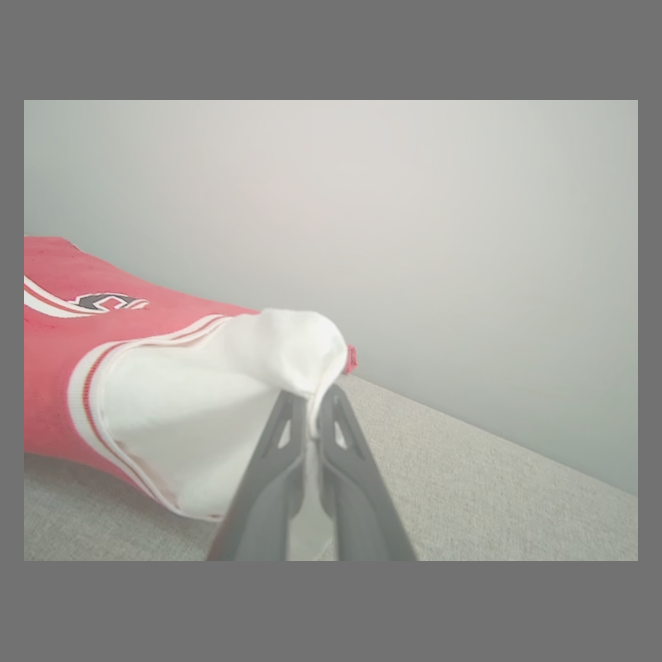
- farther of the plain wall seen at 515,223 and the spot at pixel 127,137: the spot at pixel 127,137
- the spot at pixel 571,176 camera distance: 13.8 inches
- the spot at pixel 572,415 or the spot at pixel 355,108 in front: the spot at pixel 355,108
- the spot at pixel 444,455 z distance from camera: 11.8 inches
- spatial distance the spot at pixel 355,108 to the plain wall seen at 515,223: 6.9 inches
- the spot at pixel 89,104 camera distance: 19.4 inches
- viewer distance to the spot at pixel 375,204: 16.8 inches
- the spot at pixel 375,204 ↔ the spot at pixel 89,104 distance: 14.8 inches
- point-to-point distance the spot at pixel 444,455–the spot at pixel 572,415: 10.0 inches
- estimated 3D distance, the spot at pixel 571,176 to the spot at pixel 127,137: 18.9 inches
